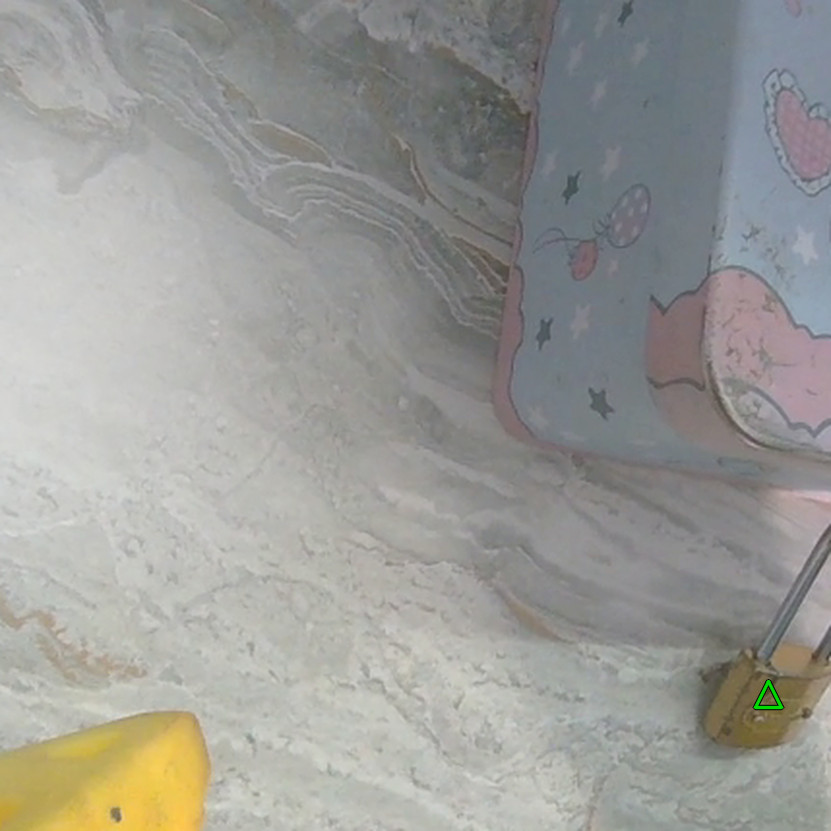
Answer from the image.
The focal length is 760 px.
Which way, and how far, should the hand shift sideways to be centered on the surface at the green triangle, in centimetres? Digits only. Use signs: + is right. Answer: +6.0
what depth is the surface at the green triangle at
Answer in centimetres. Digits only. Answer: 19.0
